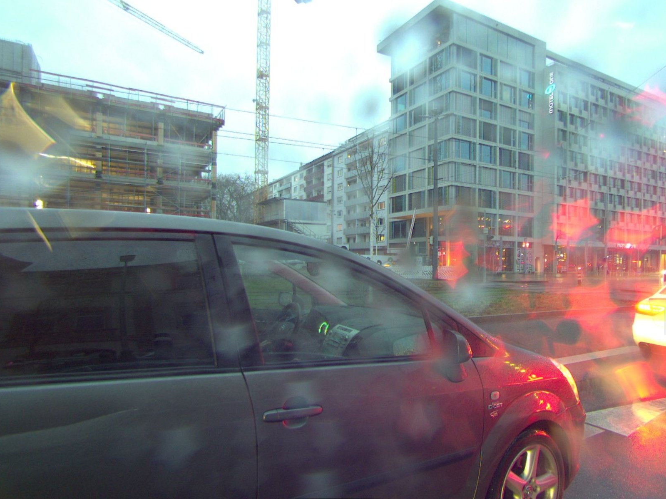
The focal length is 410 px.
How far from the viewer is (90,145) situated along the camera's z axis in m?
41.0

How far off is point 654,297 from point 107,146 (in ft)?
152

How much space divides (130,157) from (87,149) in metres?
7.73

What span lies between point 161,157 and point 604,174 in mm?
69672

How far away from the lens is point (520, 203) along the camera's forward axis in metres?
62.0

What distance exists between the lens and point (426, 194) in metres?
59.1

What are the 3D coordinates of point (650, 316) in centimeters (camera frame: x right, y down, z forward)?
(429, 87, 545)

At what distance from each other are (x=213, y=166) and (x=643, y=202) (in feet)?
256

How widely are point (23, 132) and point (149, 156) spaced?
10174mm

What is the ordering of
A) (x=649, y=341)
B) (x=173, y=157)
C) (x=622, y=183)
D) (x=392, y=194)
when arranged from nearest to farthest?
(x=649, y=341) → (x=173, y=157) → (x=392, y=194) → (x=622, y=183)

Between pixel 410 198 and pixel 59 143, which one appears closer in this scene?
pixel 59 143

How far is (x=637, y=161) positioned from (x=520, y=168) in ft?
102

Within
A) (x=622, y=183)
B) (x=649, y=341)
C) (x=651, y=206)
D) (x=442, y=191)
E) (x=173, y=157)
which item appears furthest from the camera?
(x=651, y=206)

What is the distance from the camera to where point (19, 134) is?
36.7 m

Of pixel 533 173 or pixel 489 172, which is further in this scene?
pixel 533 173

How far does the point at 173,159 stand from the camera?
137 ft

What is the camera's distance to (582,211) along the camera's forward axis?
220 feet

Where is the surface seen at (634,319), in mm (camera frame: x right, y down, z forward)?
(4191, 943, 5606)

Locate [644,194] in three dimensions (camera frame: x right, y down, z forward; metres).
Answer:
(58.45, -9.83, 75.91)

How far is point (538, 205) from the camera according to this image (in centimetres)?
6383

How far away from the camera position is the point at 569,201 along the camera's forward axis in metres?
64.5

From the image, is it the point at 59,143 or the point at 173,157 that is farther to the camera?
the point at 173,157

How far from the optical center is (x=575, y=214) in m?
65.9
